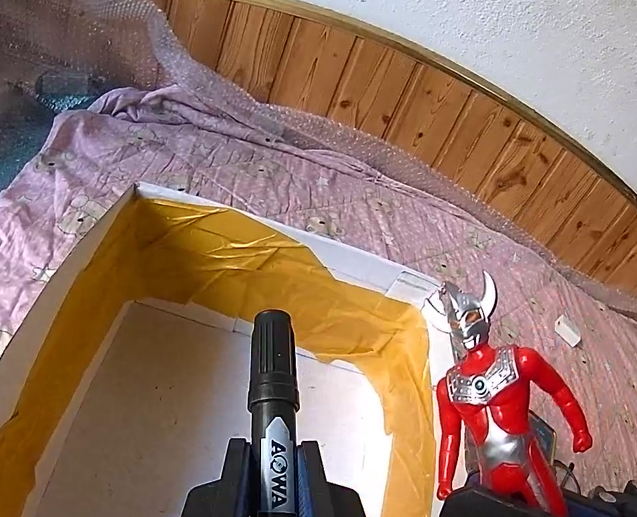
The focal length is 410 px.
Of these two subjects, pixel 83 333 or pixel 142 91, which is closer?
pixel 83 333

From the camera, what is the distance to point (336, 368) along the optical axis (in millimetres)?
346

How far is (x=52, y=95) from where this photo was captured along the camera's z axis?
0.508 meters

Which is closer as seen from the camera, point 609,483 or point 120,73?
point 609,483

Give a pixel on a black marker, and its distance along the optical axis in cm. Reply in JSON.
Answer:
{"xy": [272, 428], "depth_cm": 10.6}

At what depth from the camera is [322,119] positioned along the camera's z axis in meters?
0.591

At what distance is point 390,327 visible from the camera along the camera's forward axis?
0.311 meters

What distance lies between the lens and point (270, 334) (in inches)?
5.17

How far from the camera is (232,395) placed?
0.293 metres

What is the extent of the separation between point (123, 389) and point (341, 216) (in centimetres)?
35.9

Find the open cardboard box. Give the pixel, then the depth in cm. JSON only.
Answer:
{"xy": [19, 401], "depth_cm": 15.4}

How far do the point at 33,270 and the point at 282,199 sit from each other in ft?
1.015

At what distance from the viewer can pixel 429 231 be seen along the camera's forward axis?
0.602m

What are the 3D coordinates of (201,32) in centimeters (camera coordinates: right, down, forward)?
(-16.1, -35.5, 54.0)

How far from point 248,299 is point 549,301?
539 millimetres

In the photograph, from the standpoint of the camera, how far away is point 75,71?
509 millimetres

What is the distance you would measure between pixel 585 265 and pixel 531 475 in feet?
2.602

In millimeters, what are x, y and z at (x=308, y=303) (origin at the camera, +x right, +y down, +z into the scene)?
(-8, 33, 306)

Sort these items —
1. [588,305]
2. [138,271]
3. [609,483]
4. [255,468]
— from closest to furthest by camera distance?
[255,468], [138,271], [609,483], [588,305]
